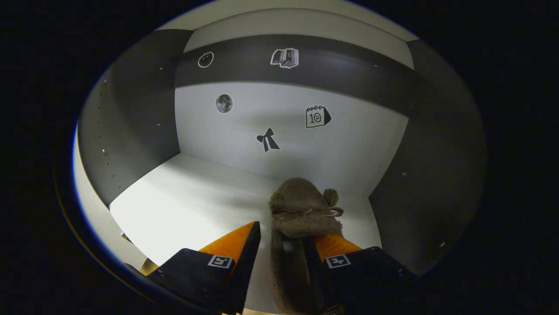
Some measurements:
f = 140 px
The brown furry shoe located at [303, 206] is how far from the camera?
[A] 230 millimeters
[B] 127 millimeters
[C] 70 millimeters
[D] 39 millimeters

[B] 127 millimeters

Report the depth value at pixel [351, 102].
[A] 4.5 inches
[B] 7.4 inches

[B] 7.4 inches

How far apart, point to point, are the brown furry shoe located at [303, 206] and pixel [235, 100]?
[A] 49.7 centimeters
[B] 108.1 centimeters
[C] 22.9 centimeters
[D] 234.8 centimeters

[C] 22.9 centimeters

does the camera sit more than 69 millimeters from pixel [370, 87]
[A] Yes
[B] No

[A] Yes

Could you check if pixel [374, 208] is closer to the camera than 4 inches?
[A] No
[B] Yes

[A] No

